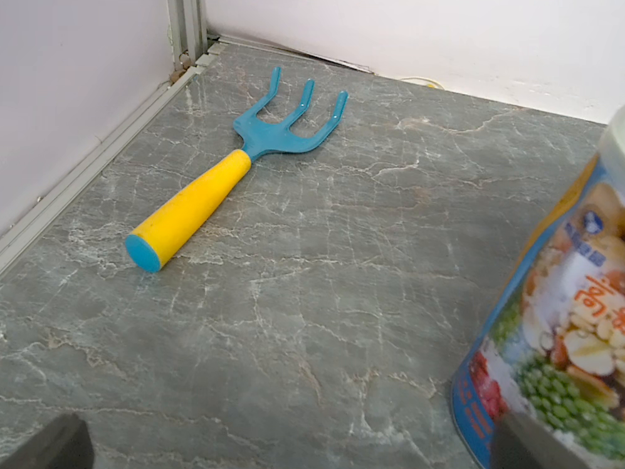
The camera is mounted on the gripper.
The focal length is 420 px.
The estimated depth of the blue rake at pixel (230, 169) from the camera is 281 millimetres.
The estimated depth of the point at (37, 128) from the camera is 309 millimetres.
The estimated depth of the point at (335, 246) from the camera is 269 millimetres.
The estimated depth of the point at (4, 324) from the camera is 212 millimetres.
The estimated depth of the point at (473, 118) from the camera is 381 millimetres.
